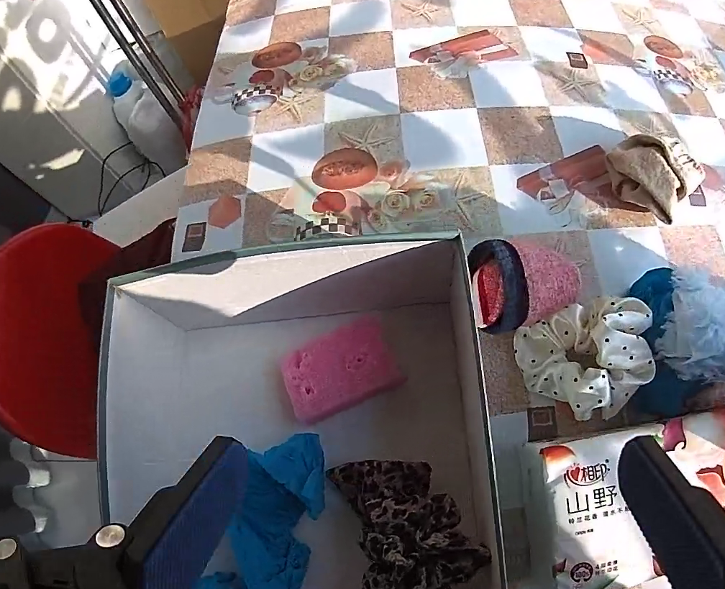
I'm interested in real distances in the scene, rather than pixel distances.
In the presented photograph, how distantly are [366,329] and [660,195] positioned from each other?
0.763ft

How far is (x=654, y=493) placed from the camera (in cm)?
7.4

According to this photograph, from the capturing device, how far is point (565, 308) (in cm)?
25.8

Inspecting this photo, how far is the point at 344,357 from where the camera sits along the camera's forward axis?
0.27m

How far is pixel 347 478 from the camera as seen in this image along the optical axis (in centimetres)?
25.4

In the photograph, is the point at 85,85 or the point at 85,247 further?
the point at 85,85

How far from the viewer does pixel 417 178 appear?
335 mm

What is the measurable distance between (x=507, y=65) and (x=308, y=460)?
14.78 inches

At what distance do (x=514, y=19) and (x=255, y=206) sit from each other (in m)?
0.33

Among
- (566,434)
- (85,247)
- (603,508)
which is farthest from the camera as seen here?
(85,247)

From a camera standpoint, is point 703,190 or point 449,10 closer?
point 703,190

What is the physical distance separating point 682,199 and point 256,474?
0.39 meters

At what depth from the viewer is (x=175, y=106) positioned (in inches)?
32.52

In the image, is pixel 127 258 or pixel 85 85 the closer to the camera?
pixel 127 258

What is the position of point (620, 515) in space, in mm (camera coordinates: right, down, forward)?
(130, 115, 179)

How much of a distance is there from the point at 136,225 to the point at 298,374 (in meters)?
0.70

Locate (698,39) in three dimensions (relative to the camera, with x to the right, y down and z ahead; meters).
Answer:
(0.392, -0.326, 0.356)

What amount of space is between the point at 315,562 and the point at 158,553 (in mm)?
221

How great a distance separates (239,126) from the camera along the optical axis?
0.38 meters

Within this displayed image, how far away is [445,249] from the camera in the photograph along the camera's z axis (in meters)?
0.22

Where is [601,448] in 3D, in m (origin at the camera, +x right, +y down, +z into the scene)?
(0.123, 0.081, 0.196)

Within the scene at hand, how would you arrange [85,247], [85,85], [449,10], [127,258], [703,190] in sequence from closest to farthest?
[703,190], [449,10], [85,247], [127,258], [85,85]

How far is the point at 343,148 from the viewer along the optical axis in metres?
0.35
